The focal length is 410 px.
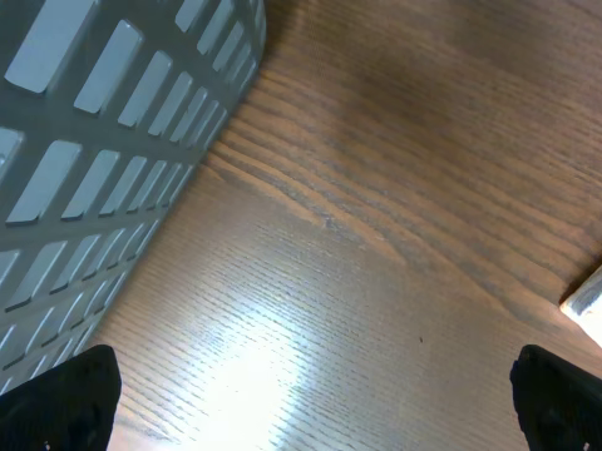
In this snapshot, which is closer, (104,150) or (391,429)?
(104,150)

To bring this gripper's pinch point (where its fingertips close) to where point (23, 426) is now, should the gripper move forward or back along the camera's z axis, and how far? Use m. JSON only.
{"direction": "back", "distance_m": 0.026}

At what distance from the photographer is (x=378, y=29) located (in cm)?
26.7

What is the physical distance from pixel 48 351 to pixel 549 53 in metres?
0.35

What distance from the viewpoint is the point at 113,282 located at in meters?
0.26

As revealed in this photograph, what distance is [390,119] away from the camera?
0.27 meters

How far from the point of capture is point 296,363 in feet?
0.91

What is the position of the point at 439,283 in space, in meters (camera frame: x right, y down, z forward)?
(0.092, 0.038, 0.266)

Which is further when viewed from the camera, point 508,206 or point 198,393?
point 198,393

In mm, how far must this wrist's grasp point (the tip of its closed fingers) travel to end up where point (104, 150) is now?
112

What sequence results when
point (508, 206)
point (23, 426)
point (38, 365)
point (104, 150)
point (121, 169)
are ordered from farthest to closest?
point (508, 206)
point (38, 365)
point (121, 169)
point (104, 150)
point (23, 426)

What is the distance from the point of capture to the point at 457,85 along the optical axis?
0.26m

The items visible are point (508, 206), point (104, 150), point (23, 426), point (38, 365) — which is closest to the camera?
point (23, 426)

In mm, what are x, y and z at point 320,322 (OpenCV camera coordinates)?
(13, 66, 276)

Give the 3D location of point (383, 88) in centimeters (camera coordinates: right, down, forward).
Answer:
(5.5, -9.1, 26.8)

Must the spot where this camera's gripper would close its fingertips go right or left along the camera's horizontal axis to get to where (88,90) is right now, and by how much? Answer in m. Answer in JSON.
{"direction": "left", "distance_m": 0.065}

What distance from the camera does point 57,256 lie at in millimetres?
165

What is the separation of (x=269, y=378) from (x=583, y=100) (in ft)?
0.91

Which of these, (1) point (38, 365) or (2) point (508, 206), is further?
(2) point (508, 206)

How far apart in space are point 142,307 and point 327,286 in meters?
0.13

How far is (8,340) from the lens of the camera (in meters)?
0.17

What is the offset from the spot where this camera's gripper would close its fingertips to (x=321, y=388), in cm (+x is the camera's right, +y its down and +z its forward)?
(1.3, 7.8, 18.2)

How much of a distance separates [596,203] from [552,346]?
0.317 ft

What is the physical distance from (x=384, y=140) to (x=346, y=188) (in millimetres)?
40

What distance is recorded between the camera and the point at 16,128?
0.10 metres

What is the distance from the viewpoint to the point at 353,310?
0.27m

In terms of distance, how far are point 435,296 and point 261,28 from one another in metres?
0.20
